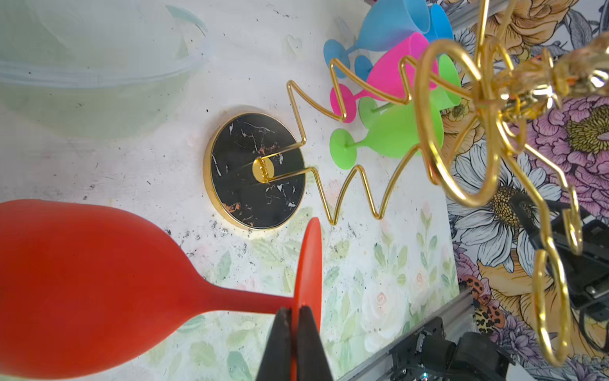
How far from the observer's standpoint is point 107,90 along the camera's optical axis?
27.2 centimetres

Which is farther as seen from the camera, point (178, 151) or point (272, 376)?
point (178, 151)

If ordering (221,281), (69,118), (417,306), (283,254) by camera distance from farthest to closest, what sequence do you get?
(417,306) > (283,254) > (221,281) > (69,118)

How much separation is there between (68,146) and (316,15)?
0.453 meters

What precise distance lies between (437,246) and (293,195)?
0.492m

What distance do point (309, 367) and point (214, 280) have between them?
0.950 feet

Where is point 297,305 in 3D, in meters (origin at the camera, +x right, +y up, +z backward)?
(-0.003, -0.036, -0.091)

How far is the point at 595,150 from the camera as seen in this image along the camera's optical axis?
0.607 meters

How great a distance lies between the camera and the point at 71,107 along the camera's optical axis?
0.252 meters

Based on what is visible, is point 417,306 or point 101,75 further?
point 417,306

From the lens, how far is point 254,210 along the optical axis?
1.147 feet

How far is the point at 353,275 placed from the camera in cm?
49.2

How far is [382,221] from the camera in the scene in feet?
1.854

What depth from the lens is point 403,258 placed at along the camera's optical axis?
598 millimetres

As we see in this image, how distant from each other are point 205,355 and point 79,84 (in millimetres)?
310

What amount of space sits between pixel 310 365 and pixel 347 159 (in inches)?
18.04

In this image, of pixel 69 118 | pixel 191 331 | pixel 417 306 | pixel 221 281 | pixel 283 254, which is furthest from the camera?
pixel 417 306

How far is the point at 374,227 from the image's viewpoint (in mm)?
544

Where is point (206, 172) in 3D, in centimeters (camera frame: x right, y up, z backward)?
(-12.2, 2.2, -32.4)

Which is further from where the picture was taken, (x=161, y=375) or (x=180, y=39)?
(x=180, y=39)

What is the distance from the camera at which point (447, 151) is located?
0.833 meters

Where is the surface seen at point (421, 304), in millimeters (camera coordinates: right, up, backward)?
(266, -240, -629)

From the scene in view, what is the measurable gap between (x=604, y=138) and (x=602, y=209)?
0.146 metres
